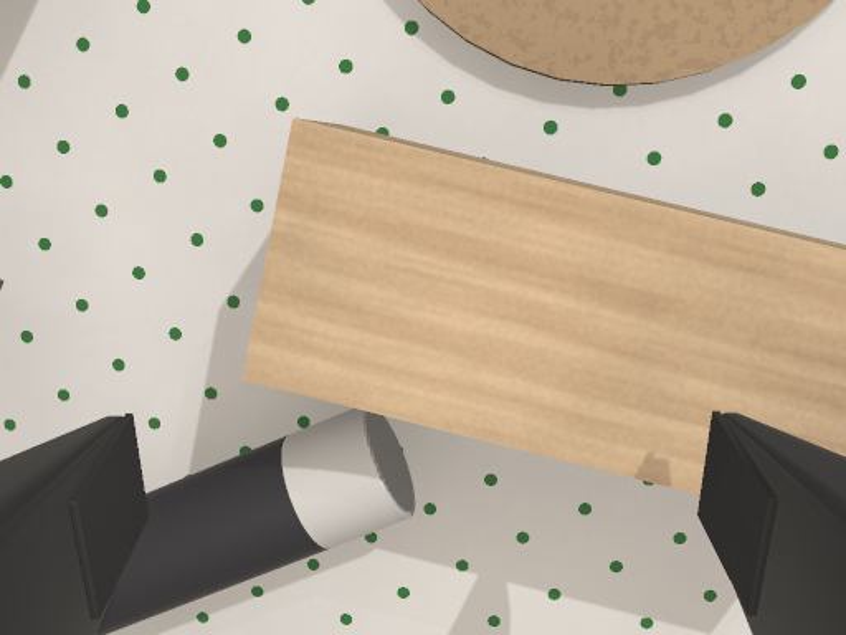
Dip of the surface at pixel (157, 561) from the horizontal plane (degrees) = 8
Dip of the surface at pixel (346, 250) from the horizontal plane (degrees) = 0
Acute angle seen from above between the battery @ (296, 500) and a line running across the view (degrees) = 24
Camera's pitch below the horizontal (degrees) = 78
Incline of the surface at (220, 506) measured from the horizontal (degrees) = 34
